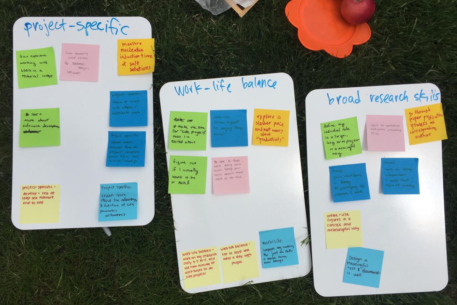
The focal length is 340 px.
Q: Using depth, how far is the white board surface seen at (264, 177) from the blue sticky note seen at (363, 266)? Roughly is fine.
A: about 271 mm
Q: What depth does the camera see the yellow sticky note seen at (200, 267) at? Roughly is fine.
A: about 695 mm
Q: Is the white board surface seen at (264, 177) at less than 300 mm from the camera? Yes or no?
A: no
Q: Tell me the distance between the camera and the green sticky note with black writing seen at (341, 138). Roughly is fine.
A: about 686 mm
